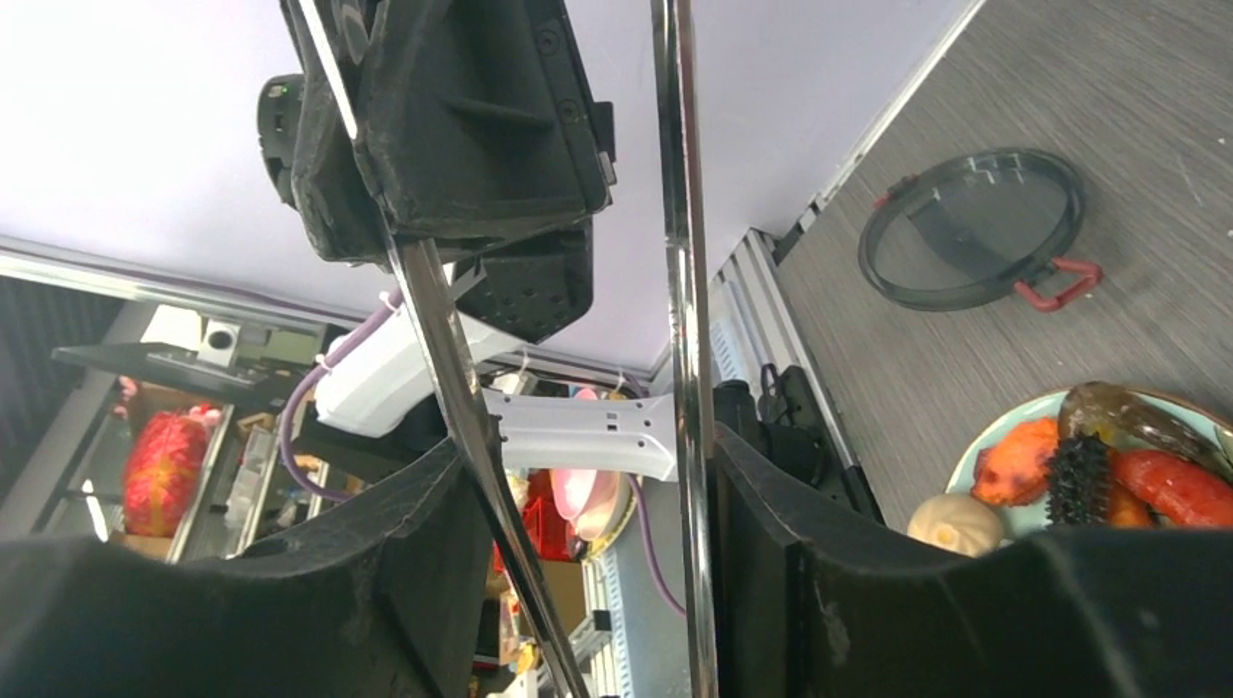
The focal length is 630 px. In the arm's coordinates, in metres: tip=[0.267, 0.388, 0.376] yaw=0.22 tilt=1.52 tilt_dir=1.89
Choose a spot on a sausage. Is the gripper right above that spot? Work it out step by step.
Sausage: pixel (1162, 479)
Going straight down, the gripper lands: right of the image
Gap right in the image ≈ -0.015 m
Gap up in the image ≈ 0.053 m
Image right, in the arm's axes = (cos(yaw), sin(yaw)) = (cos(0.22), sin(0.22)) = (0.976, 0.218)
Image up, in the arm's axes = (-sin(yaw), cos(yaw)) = (-0.218, 0.976)
Move = gap right × image right + gap up × image up = -0.015 × (0.976, 0.218) + 0.053 × (-0.218, 0.976) = (-0.026, 0.048) m
Target = tip + move = (0.267, 0.388) + (-0.026, 0.048) = (0.241, 0.436) m
Distance to move = √((-0.026)² + 0.048²) = 0.055 m
Lined up (within 0.02 m)? 0.055 ≥ 0.02, so no
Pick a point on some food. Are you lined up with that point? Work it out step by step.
Food: pixel (953, 524)
Going straight down, the gripper lands: right of the image
Gap right in the image ≈ -0.131 m
Gap up in the image ≈ 0.066 m
Image right, in the arm's axes = (cos(yaw), sin(yaw)) = (cos(0.22), sin(0.22)) = (0.976, 0.218)
Image up, in the arm's axes = (-sin(yaw), cos(yaw)) = (-0.218, 0.976)
Move = gap right × image right + gap up × image up = -0.131 × (0.976, 0.218) + 0.066 × (-0.218, 0.976) = (-0.142, 0.036) m
Target = tip + move = (0.267, 0.388) + (-0.142, 0.036) = (0.125, 0.424) m
Distance to move = √((-0.142)² + 0.036²) = 0.146 m
Lined up (within 0.02 m)? 0.146 ≥ 0.02, so no
